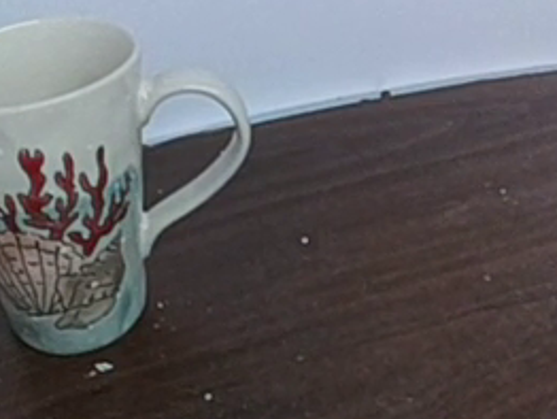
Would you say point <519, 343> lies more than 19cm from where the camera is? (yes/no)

Yes.

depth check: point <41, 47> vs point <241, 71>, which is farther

Point <241, 71>.

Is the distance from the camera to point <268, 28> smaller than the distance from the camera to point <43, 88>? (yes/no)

No.

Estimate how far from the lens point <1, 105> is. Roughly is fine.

About 32cm.

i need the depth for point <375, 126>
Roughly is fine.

About 52cm.

